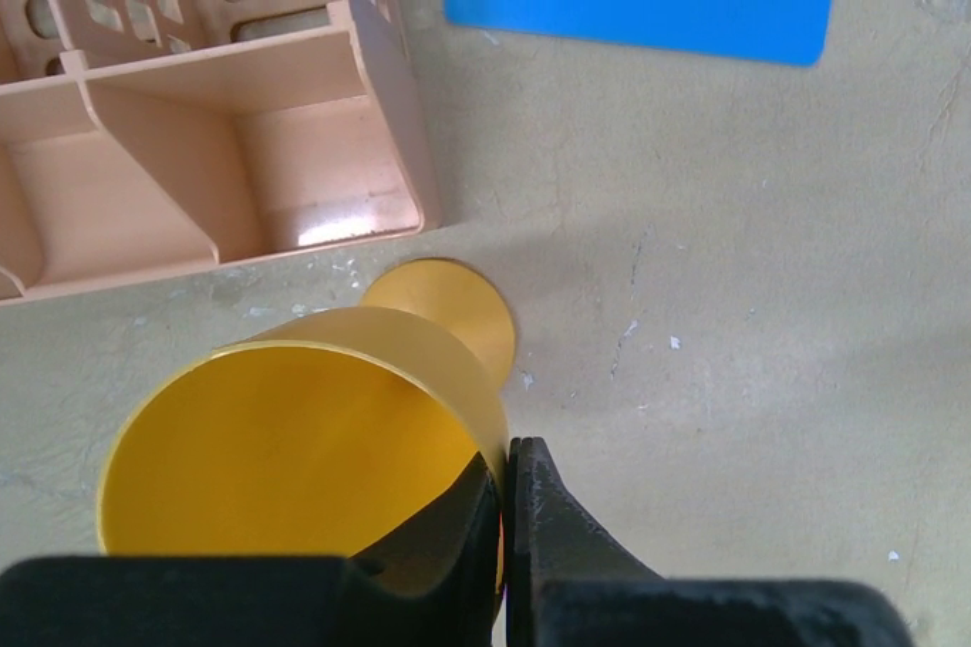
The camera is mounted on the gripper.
1. Tell me the sideways distance I'd have to cover to line up with the peach slotted organizer at (167,148).
a: right 5.0 inches
b: left 5.0 inches
b
2. What's the horizontal offset of the yellow cup at (309,434) from the tool tip in this view?
a: left 2.4 inches
b: right 2.4 inches
a
3. Along the direction of approach, how far does the peach slotted organizer at (167,148) lie ahead of the tips?
a: 4.4 inches
b: 9.0 inches
a
4. Range to the yellow cup at (309,434)?
a: 6.8 inches
b: 4.4 inches
a
